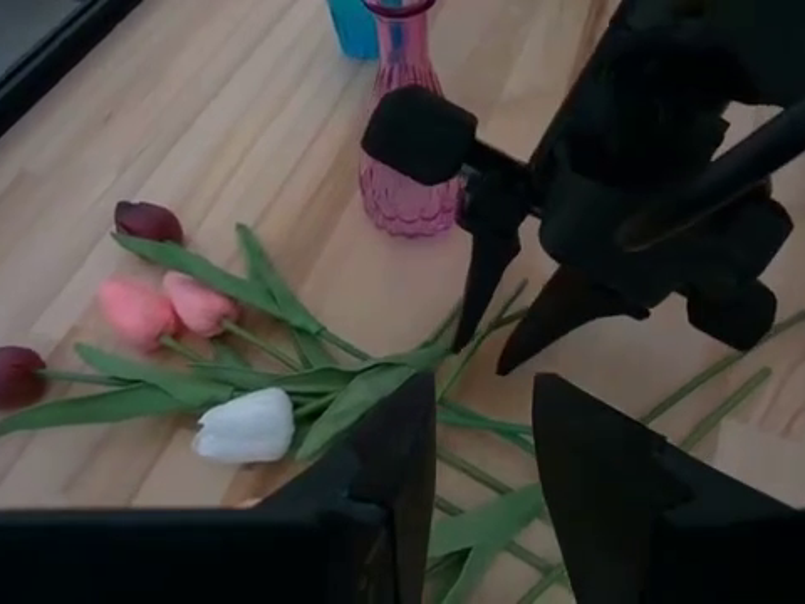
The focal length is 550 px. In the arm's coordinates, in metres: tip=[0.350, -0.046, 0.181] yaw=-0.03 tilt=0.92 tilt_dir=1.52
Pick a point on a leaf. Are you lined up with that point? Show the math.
Leaf: at (135, 401)
Spot straight below the gripper: (450, 548)
Error right in the picture ≈ -0.172 m
Error up in the picture ≈ 0.072 m
Picture right, in the arm's axes = (cos(yaw), sin(yaw)) = (cos(-0.03), sin(-0.03)) = (1.000, -0.030)
Picture up, in the arm's axes = (-sin(yaw), cos(yaw)) = (0.030, 1.000)
Move = error right × picture right + error up × picture up = -0.172 × (1.000, -0.030) + 0.072 × (0.030, 1.000) = (-0.170, 0.077) m
Target = tip + move = (0.350, -0.046) + (-0.170, 0.077) = (0.180, 0.031) m
Distance to move = √((-0.170)² + 0.077²) = 0.187 m
Lined up (within 0.02 m)? 0.187 ≥ 0.02, so no
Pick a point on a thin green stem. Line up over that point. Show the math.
Thin green stem: at (715, 369)
Spot straight below the gripper: (450, 548)
Error right in the picture ≈ 0.150 m
Error up in the picture ≈ 0.093 m
Picture right, in the arm's axes = (cos(yaw), sin(yaw)) = (cos(-0.03), sin(-0.03)) = (1.000, -0.030)
Picture up, in the arm's axes = (-sin(yaw), cos(yaw)) = (0.030, 1.000)
Move = error right × picture right + error up × picture up = 0.150 × (1.000, -0.030) + 0.093 × (0.030, 1.000) = (0.153, 0.088) m
Target = tip + move = (0.350, -0.046) + (0.153, 0.088) = (0.503, 0.042) m
Distance to move = √(0.153² + 0.088²) = 0.177 m
Lined up before the move (within 0.02 m)? 0.177 ≥ 0.02, so no
